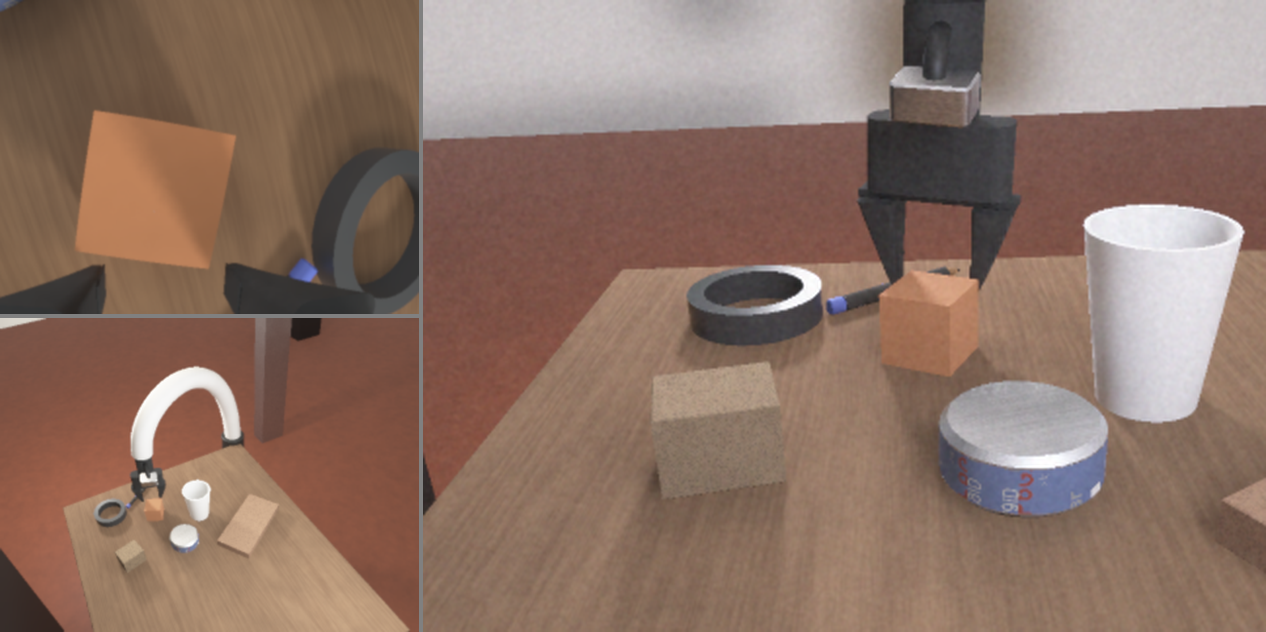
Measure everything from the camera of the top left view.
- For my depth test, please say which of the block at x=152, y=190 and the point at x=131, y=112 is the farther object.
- The point at x=131, y=112.
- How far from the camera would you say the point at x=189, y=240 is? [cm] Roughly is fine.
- ~12 centimetres.
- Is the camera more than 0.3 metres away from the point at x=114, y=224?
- No.
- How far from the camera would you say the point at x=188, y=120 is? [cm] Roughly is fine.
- ~17 centimetres.
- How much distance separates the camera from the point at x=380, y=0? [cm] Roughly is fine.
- ~19 centimetres.
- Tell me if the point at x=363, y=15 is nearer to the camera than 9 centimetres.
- No.
